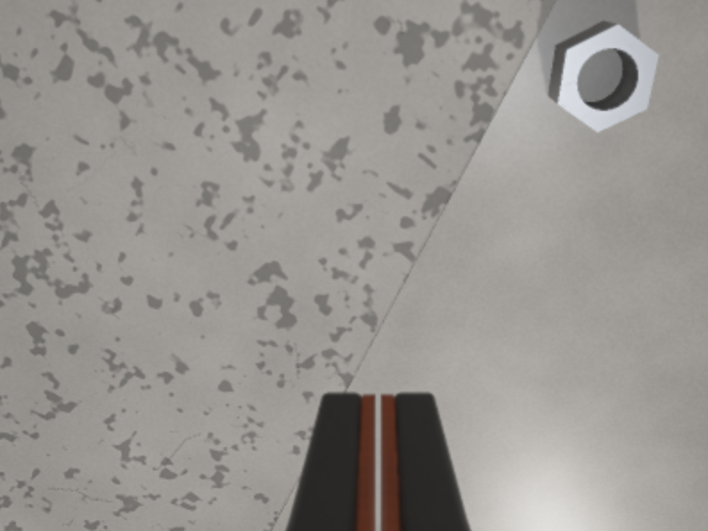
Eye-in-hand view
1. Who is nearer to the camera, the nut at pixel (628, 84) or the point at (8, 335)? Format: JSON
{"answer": "nut at pixel (628, 84)"}
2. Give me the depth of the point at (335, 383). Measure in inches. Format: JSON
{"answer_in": 7}
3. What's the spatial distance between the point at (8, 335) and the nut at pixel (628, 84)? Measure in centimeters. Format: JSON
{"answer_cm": 17}
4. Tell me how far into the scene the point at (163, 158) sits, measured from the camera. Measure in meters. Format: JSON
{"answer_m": 0.16}
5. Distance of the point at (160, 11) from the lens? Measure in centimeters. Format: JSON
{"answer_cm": 15}
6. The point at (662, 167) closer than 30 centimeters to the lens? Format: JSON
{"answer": true}
